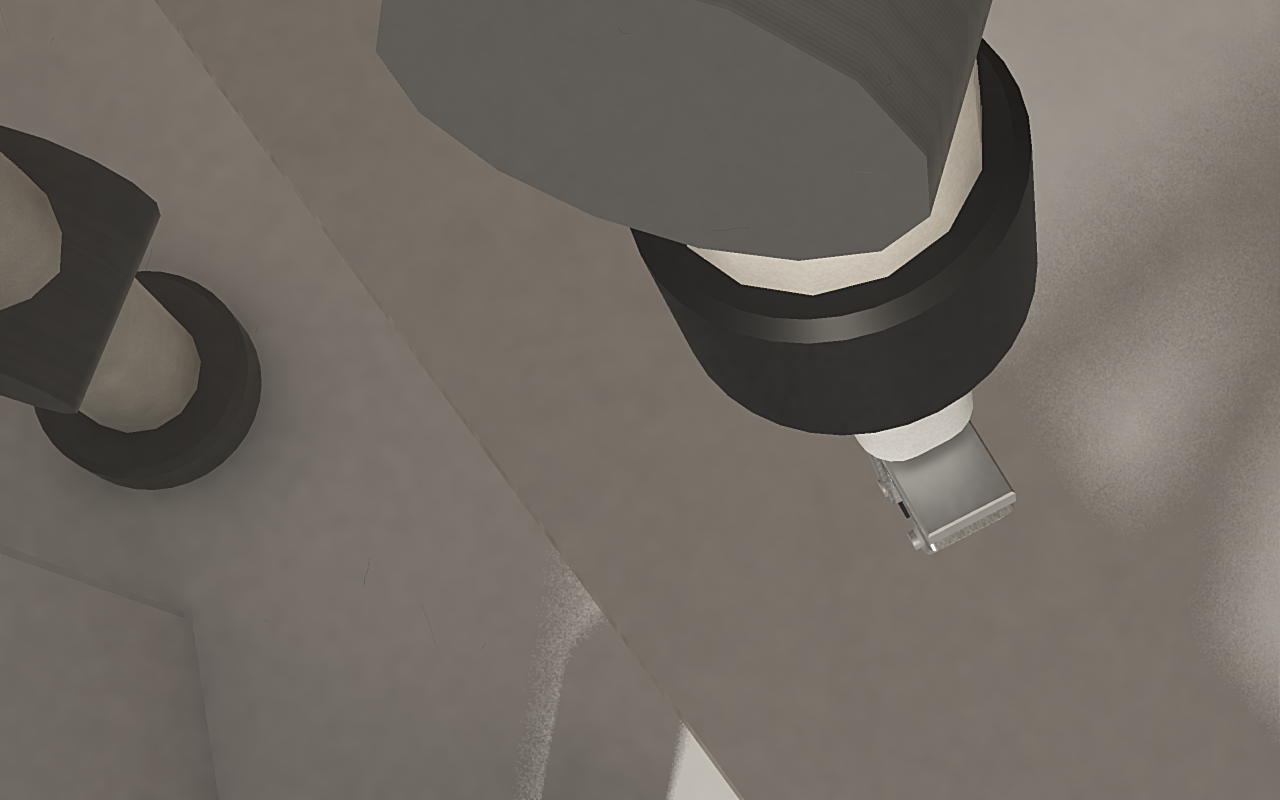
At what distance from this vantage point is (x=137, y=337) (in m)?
0.593

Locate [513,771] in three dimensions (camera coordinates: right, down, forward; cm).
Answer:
(-5.7, 16.7, 67.1)

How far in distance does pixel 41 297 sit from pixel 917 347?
1.176 ft

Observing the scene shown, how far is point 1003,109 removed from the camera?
258mm

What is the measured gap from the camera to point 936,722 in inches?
54.29

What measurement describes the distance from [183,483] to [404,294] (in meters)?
0.789

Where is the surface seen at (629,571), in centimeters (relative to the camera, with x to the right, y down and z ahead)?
(-1.0, 16.1, 140.8)

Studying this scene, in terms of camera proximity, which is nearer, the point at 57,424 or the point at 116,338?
the point at 116,338

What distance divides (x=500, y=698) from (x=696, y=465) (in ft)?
2.516

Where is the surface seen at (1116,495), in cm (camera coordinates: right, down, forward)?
(45.7, 9.1, 143.3)

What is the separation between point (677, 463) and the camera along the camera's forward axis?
1.434 metres

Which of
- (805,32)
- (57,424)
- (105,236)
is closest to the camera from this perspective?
(805,32)

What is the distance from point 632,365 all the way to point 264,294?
29.67 inches

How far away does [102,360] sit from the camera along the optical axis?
22.79 inches

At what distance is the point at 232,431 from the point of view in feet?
2.241

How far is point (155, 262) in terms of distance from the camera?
0.726 m

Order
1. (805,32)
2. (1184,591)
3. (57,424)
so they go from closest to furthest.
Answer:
(805,32)
(57,424)
(1184,591)

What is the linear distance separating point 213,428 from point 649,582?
30.62 inches

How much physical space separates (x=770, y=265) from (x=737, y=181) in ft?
0.162

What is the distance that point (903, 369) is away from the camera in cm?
26.6

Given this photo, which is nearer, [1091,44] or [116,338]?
[116,338]

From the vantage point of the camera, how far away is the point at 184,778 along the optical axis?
621 millimetres

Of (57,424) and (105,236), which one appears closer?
(105,236)
